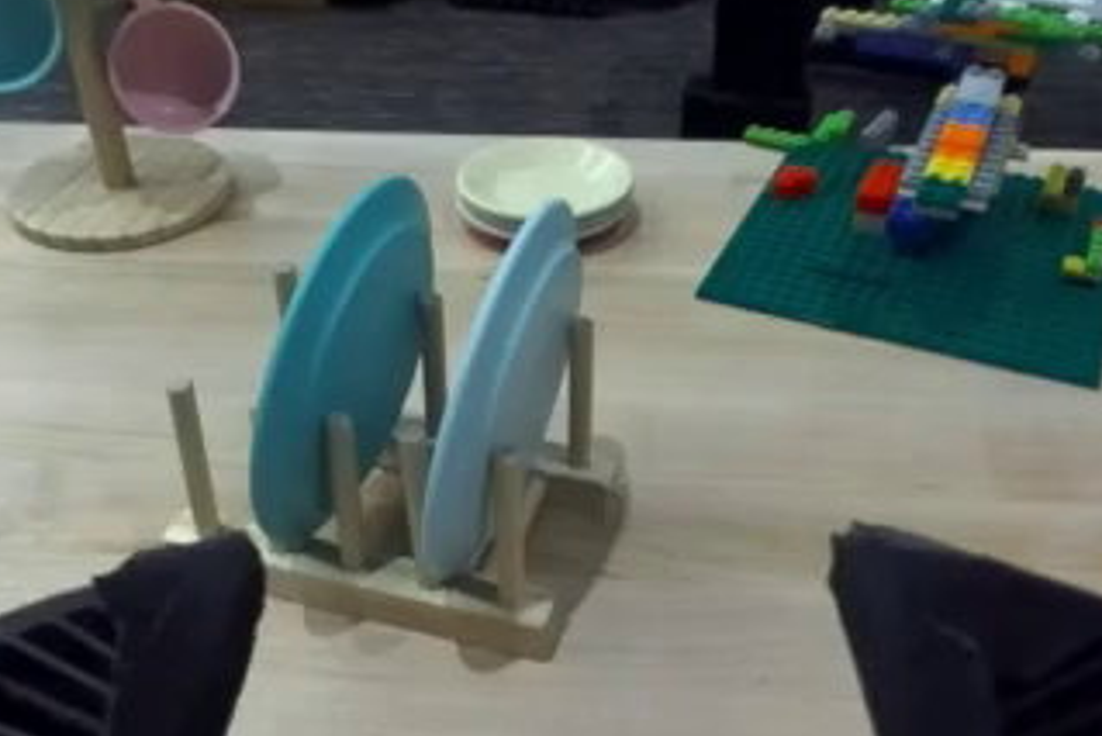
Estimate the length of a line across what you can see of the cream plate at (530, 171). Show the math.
Physical size ~ 7.9 cm
Edges: (457, 193), (628, 166)
Apparent size = sqrt((628 - 457)**2 + (193 - 166)**2) = 173 px
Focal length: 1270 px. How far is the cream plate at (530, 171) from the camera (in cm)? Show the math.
Distance from the camera = focal length * physical size / apparent size = 1270 * 7.9 / 173 = 58.0 cm
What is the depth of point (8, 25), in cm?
52.0
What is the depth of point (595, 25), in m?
3.055
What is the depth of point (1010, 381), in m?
0.481
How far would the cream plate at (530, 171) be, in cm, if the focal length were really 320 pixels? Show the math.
Distance from the camera = focal length * physical size / apparent size = 320 * 7.9 / 173 = 14.6 cm
